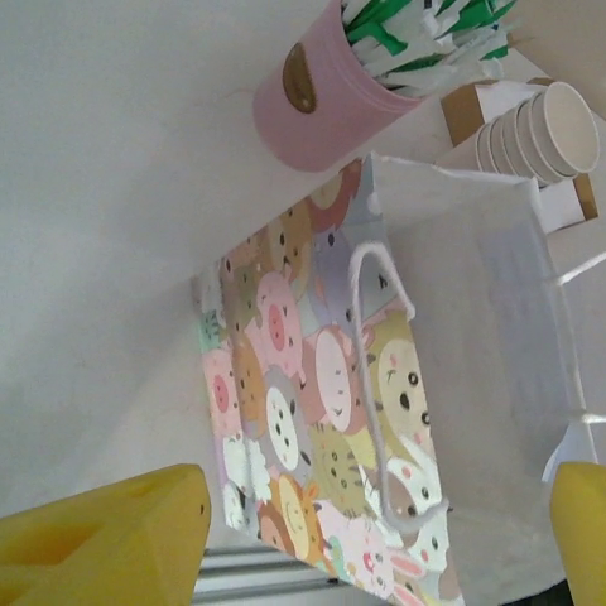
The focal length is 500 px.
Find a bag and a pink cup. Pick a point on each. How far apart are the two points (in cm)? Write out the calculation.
Bag: pixel (394, 467), depth ≈ 21.9 cm
Pink cup: pixel (318, 106), depth ≈ 40.9 cm
Offset across the image ≈ 24.1 cm
Depth offset = 40.9 - 21.9 = 19.0 cm
Total distance = √(offset across the image² + depth offset²) = √(24.1² + 19.0²) = 30.7 cm
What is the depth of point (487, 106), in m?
0.61
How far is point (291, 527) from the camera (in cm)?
31.4
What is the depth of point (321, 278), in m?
0.24
